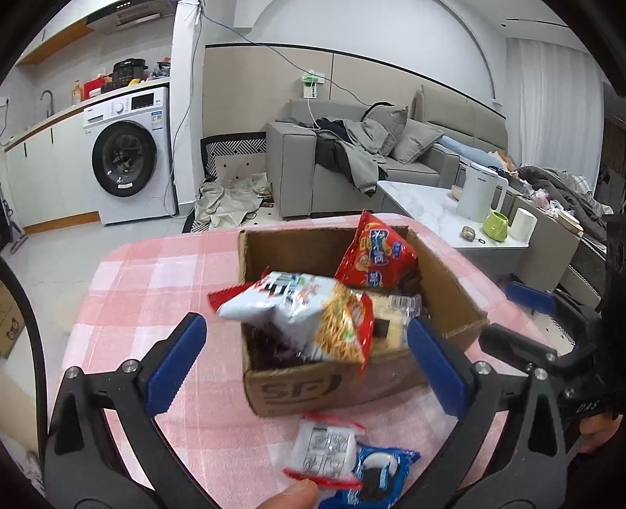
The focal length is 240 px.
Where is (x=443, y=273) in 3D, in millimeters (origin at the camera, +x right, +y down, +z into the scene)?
(148, 31, 230)

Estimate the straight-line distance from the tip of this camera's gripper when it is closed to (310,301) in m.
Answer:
0.01

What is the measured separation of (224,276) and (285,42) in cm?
207.4

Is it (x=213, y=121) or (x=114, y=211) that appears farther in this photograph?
(x=213, y=121)

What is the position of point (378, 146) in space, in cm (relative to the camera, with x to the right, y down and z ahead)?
(50.7, -69.9, 154.5)

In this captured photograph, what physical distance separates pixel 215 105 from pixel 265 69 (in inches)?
20.04

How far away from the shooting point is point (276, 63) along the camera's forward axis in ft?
5.13

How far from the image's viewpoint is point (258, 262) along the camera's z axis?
26.9 centimetres

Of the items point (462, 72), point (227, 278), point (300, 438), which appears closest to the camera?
point (300, 438)

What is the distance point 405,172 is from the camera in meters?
1.51

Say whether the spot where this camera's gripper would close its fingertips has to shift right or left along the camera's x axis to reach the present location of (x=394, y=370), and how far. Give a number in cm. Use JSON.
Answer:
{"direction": "right", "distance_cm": 6.8}

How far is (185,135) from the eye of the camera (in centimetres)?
126.9

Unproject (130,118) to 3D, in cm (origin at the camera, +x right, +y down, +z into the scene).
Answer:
(-107.8, -78.1, 102.5)

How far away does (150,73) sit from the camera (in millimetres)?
1227

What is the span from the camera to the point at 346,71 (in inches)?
66.95

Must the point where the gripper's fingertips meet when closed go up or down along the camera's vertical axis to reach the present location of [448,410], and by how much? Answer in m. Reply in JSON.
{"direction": "down", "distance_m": 0.024}

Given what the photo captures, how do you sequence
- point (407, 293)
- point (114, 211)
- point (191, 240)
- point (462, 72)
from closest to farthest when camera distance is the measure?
point (407, 293)
point (191, 240)
point (114, 211)
point (462, 72)

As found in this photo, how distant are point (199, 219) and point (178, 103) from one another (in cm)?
76.7

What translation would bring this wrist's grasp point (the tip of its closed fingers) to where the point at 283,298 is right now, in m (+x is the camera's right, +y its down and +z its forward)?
(-0.013, -0.003, 0.011)

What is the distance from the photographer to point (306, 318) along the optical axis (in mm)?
137

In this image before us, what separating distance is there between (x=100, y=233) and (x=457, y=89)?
3750 mm

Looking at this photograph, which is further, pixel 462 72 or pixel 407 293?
pixel 462 72

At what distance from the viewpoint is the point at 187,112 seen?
3.905ft

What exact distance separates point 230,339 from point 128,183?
4.949 ft

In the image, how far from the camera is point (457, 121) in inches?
80.60

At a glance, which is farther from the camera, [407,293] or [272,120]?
[272,120]

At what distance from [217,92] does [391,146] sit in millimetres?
1465
